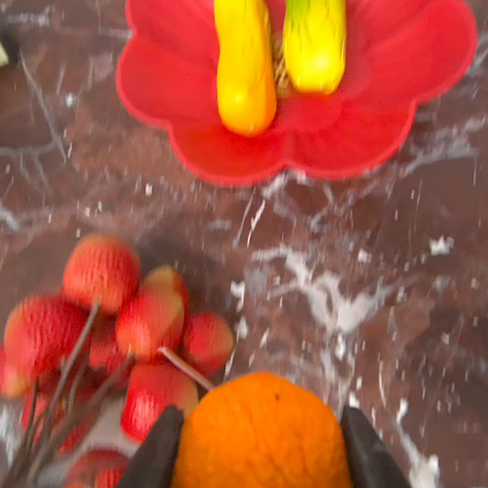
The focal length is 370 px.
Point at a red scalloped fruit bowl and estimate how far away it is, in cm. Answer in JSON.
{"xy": [399, 6], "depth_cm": 28.9}
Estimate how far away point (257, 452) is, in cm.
7.6
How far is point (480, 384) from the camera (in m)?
0.221
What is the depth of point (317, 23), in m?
0.262
